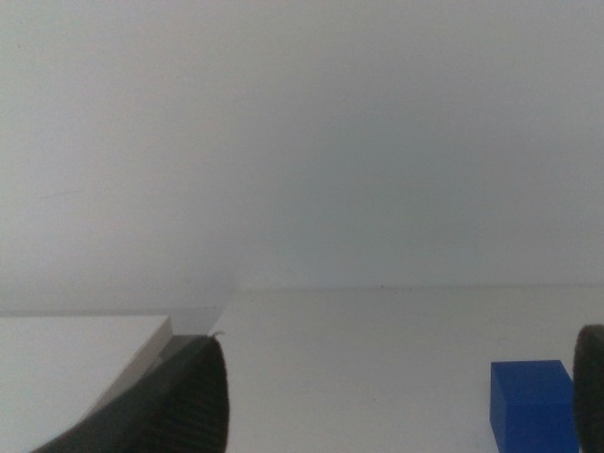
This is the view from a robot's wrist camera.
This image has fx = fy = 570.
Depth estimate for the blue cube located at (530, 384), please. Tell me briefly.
About 38.3 centimeters.
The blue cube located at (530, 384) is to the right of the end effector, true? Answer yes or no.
yes
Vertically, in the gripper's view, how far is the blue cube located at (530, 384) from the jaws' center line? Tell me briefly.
A correction of 16.3 centimeters down.
